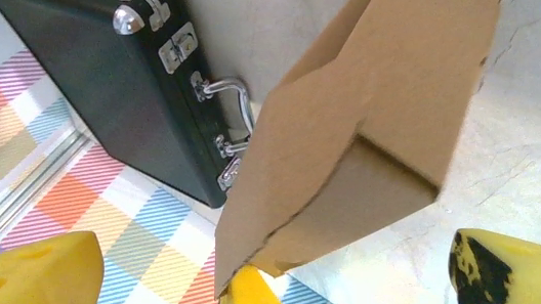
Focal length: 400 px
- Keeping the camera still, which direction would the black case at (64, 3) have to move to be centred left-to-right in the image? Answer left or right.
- right
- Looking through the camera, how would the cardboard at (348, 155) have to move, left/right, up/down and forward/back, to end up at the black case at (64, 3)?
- 0.180 metres left, 0.089 metres up, 0.220 metres forward
